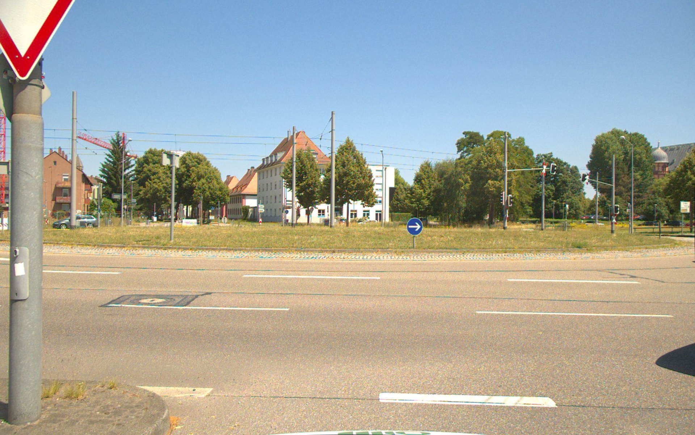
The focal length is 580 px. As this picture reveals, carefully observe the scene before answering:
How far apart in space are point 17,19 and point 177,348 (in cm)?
382

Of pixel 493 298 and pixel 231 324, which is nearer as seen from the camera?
pixel 231 324

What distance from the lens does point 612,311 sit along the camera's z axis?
30.0 feet

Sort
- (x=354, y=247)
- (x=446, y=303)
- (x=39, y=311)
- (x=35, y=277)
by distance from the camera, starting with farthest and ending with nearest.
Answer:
(x=354, y=247) > (x=35, y=277) > (x=446, y=303) > (x=39, y=311)

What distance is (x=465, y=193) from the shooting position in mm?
78305

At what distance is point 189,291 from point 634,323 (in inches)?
294

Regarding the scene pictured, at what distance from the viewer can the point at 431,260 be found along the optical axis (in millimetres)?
17596

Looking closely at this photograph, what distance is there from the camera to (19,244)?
22.3 meters

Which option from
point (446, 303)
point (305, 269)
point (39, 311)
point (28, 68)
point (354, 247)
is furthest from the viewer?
point (354, 247)

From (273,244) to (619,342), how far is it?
14.6 meters

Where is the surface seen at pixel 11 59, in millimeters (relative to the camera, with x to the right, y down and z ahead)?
(-2228, -961, 3809)

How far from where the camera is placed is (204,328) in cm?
765

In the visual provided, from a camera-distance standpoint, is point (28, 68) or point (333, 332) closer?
point (28, 68)

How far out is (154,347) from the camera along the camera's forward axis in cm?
659

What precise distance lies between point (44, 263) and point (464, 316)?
12.8 metres

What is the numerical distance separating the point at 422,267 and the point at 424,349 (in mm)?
8807

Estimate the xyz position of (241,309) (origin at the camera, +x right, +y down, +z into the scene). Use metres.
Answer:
(-1.73, 1.40, 9.03)

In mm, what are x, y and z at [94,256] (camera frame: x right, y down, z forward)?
(-8072, 1262, 18226)

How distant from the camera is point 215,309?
8880 millimetres

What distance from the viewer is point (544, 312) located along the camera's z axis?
29.0 feet

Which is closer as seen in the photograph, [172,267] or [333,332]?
[333,332]

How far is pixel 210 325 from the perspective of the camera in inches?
307

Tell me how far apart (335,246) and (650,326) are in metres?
12.8
